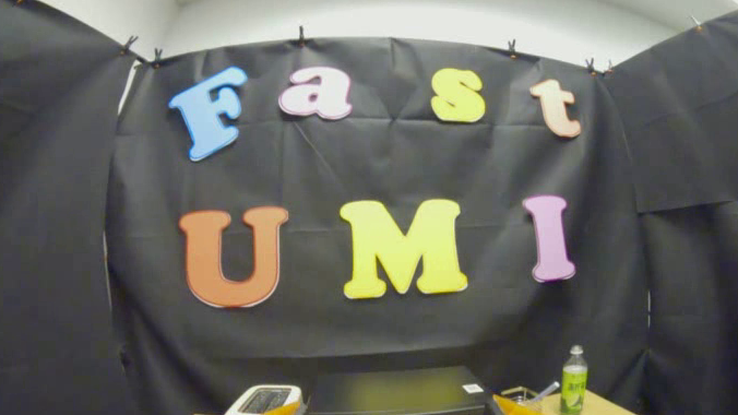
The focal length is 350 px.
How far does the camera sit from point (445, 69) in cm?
116.0

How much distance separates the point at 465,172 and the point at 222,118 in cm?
78.8

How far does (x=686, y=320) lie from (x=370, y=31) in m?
1.679

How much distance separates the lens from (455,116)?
1107mm

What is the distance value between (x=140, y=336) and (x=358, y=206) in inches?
31.18

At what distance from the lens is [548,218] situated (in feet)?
3.308

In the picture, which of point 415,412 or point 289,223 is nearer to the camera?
point 415,412

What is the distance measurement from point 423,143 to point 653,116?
91.6 cm

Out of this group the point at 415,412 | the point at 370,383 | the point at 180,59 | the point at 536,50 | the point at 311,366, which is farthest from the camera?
the point at 536,50

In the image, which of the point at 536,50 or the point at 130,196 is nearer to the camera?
the point at 130,196

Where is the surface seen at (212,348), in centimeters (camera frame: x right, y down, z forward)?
(-44.0, 41.7, 81.3)

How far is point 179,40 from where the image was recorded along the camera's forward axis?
124.1 centimetres

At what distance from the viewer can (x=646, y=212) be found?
99.6 cm

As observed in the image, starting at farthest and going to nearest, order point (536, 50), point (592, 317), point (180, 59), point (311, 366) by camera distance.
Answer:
point (536, 50), point (180, 59), point (592, 317), point (311, 366)

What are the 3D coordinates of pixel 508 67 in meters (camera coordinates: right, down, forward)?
(0.520, -0.662, 1.204)

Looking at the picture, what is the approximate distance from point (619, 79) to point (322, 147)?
1262 millimetres

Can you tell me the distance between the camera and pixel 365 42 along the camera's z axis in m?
1.151

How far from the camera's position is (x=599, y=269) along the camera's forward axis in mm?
985

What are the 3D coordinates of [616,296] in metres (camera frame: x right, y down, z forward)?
(0.842, 0.311, 0.941)

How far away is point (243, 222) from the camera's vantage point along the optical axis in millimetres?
929

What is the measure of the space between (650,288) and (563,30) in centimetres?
148.7

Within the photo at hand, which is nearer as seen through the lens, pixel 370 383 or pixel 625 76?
pixel 370 383

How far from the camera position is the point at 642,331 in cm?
89.4
